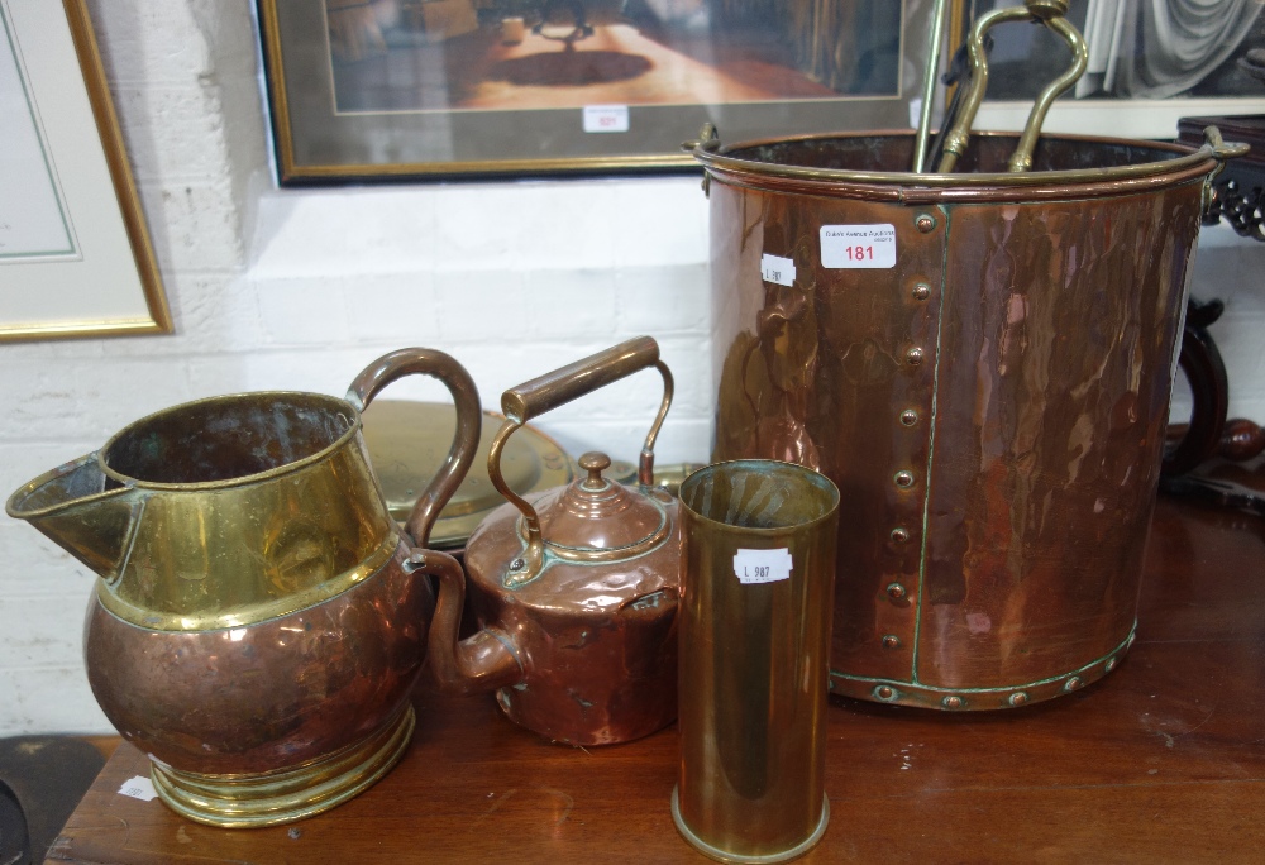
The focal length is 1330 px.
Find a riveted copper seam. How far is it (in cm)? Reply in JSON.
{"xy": [930, 466], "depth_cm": 84.3}
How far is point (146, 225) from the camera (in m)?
1.207
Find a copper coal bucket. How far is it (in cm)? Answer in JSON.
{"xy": [962, 387], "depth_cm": 82.1}
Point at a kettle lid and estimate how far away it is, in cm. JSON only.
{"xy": [600, 516], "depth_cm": 90.2}
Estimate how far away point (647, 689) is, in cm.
91.4
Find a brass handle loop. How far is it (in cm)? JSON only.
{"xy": [563, 395], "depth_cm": 89.2}
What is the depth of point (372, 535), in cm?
86.4
